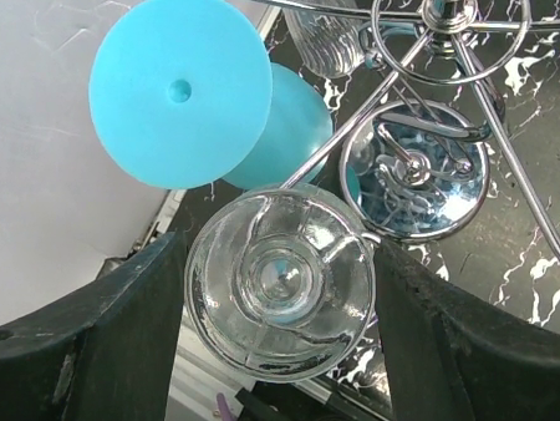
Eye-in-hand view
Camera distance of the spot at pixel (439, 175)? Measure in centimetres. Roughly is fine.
45cm

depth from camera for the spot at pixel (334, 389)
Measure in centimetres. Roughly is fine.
48cm

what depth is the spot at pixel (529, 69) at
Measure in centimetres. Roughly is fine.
47cm

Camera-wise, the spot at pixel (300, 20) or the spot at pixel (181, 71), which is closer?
the spot at pixel (181, 71)

